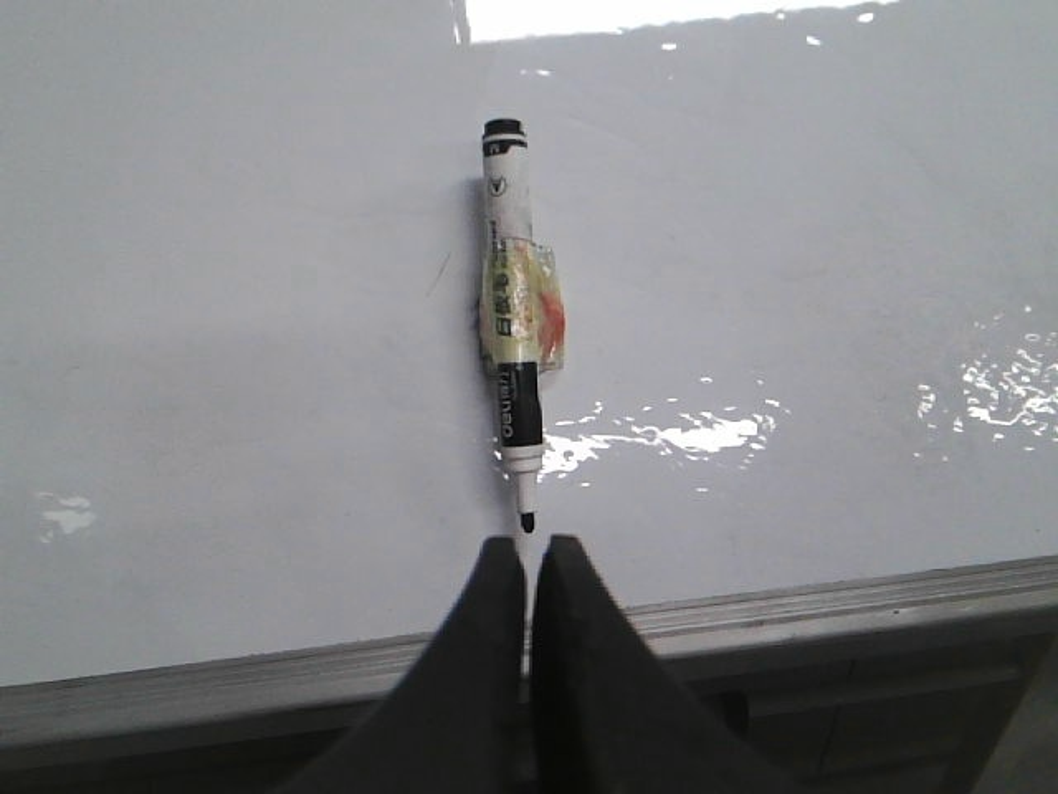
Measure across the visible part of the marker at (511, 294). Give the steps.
True span ≈ 12.0 cm
Opposite edges: (509, 119), (514, 483)
Span in the image = sqrt((514 - 509)^2 + (483 - 119)^2) = 364 px
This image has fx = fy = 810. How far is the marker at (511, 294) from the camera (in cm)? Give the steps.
Distance = focal length * true span / span in the image = 810 * 12.0 / 364 = 26.7 cm
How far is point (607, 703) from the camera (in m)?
0.074
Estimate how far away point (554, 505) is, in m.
0.289
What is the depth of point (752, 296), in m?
0.301
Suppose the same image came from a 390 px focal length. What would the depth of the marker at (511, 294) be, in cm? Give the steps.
Distance = focal length * true span / span in the image = 390 * 12.0 / 364 = 12.9 cm
